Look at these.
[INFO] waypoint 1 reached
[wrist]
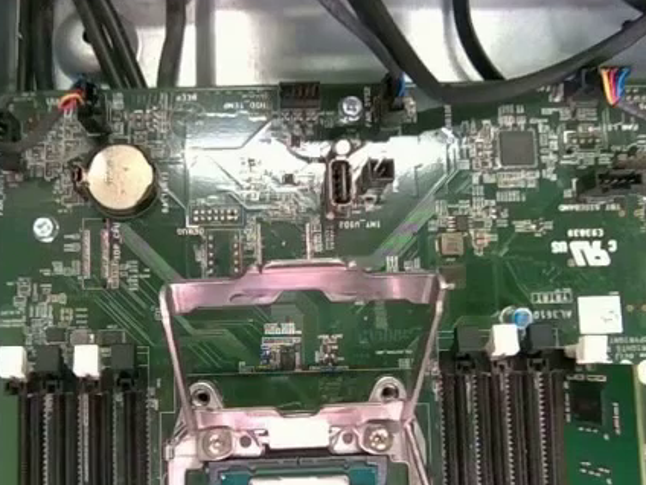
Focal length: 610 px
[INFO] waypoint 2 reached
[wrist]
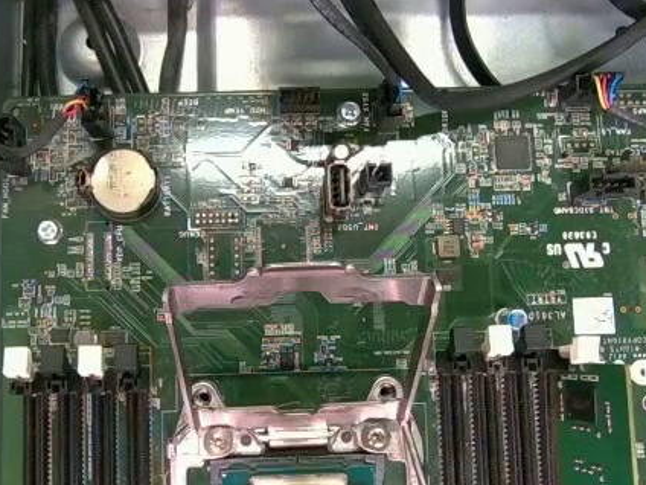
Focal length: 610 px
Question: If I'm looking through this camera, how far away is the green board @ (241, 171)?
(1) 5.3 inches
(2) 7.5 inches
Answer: 2

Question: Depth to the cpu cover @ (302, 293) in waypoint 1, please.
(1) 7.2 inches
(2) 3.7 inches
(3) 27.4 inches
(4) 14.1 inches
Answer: 1

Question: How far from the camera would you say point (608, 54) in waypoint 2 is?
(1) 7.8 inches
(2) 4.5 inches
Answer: 1

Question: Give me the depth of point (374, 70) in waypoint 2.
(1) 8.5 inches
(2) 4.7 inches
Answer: 1

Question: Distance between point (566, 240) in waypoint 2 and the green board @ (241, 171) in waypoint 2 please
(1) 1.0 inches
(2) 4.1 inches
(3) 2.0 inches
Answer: 2

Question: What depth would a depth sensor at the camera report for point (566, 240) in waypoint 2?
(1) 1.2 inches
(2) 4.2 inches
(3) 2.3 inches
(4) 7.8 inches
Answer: 4

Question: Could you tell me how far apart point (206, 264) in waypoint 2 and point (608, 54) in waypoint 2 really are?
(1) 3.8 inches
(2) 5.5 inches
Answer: 2

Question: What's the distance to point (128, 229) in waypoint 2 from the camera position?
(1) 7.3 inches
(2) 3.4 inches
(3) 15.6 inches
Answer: 1

